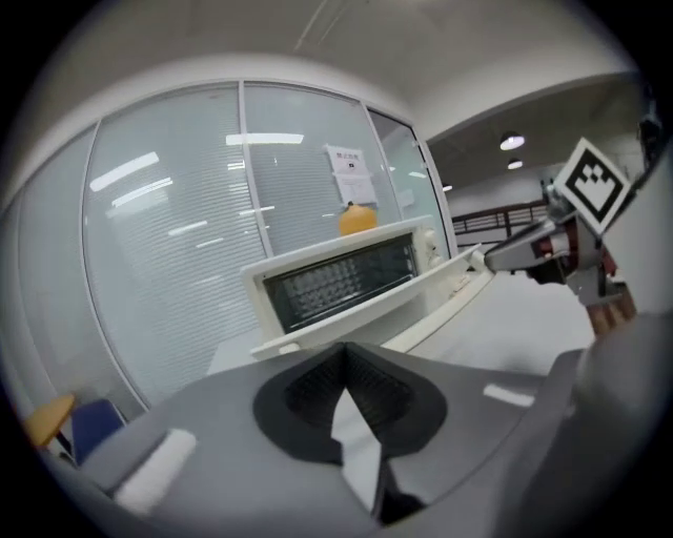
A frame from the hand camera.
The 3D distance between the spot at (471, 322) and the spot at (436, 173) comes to 214.6 cm.
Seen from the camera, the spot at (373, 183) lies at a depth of 112.7 cm.
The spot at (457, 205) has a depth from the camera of 463.5 cm.
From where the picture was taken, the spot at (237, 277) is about 67.7 cm away.
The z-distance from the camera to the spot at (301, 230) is 85.2 cm.
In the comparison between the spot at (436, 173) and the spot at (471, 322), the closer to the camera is the spot at (471, 322).
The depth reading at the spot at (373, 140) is 115.3 cm.
